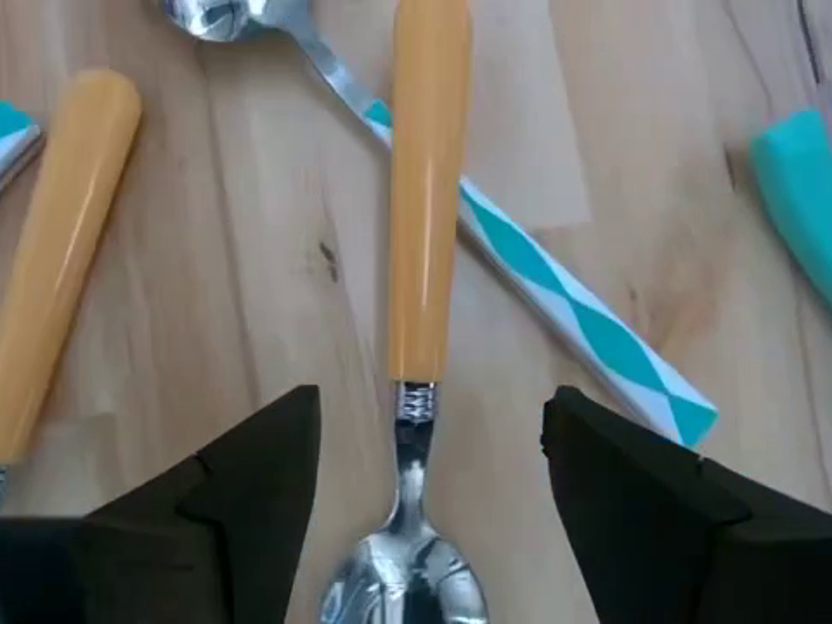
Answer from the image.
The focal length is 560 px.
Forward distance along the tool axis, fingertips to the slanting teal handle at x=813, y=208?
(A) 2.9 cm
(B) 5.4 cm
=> (B)
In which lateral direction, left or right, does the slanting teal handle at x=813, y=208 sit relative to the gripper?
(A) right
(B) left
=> (A)
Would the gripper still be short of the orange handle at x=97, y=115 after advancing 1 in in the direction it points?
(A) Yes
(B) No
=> (A)
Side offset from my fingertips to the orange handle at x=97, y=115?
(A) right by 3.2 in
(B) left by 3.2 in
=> (B)
